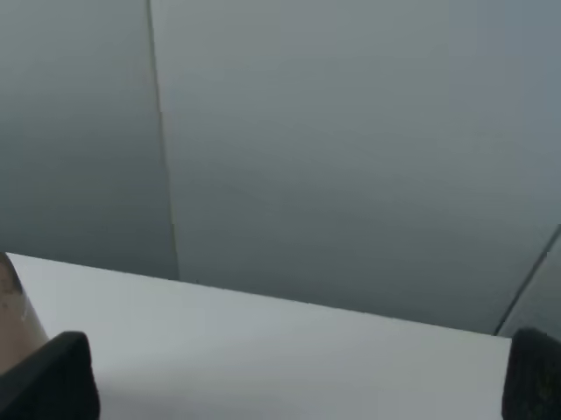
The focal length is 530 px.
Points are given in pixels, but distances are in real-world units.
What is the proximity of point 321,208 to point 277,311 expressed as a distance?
0.17 metres

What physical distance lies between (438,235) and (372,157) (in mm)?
122

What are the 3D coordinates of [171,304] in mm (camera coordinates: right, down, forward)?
(-94, 80, 466)

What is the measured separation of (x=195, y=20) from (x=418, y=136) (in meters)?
0.23

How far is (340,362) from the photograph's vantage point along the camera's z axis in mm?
432

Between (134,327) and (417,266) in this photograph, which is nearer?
(134,327)

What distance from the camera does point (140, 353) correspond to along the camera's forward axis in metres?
0.43

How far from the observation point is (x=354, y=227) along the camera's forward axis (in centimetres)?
60.0

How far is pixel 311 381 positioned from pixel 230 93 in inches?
11.17

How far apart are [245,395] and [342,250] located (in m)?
0.26

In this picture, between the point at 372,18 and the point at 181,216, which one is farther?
the point at 181,216

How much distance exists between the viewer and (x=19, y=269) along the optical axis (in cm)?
48.6

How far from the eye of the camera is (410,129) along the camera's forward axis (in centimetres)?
49.5

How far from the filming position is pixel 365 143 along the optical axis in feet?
1.70

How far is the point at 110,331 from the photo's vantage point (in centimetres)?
44.4

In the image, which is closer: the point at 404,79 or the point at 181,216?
the point at 404,79

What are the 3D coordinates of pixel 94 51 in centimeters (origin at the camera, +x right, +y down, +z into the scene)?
(-18.6, -16.4, 53.8)

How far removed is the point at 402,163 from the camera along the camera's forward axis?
523mm

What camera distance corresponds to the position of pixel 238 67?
50.2 cm

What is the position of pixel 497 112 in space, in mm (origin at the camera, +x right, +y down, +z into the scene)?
(189, -88, 460)

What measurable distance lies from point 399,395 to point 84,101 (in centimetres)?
43.6
